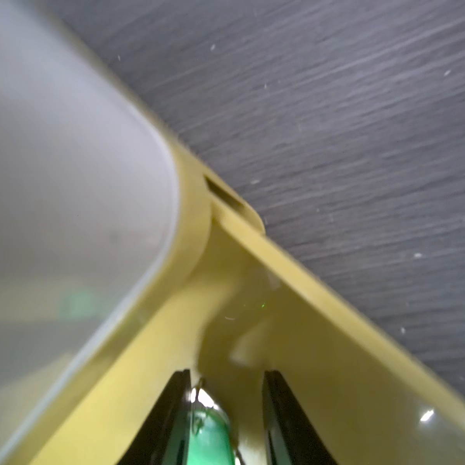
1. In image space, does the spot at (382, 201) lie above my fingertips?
yes
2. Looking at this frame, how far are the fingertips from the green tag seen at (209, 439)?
22 millimeters
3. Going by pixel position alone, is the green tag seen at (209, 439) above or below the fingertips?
below
